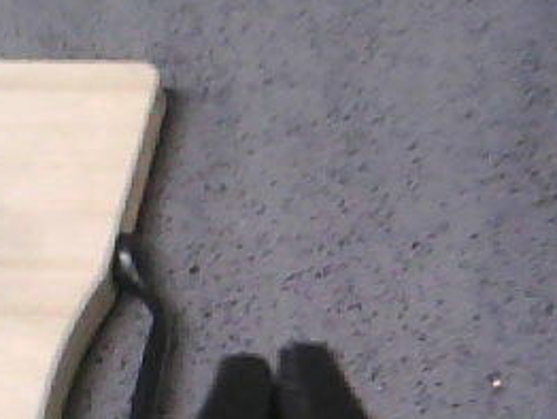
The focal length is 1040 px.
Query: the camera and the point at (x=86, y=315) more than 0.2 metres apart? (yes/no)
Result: Yes.
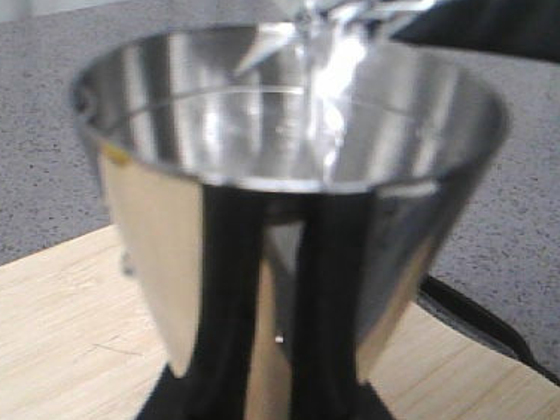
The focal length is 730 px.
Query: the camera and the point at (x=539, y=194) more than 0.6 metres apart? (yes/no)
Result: No.
